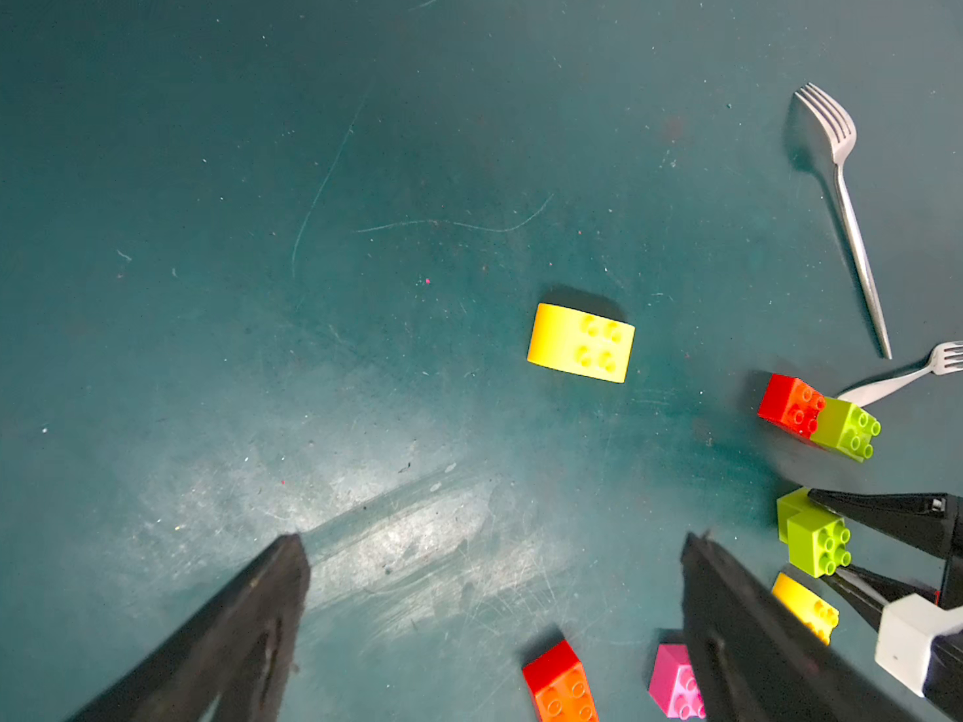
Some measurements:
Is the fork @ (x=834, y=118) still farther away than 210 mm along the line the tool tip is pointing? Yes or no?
yes
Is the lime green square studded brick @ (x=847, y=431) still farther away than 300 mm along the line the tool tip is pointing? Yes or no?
no
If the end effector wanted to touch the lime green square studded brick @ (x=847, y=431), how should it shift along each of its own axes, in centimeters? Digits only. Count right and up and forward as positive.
[23.7, -11.2, 17.0]
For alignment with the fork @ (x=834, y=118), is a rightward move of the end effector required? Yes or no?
yes
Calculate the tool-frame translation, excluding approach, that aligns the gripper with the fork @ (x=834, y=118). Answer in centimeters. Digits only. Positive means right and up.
[23.8, 6.5]
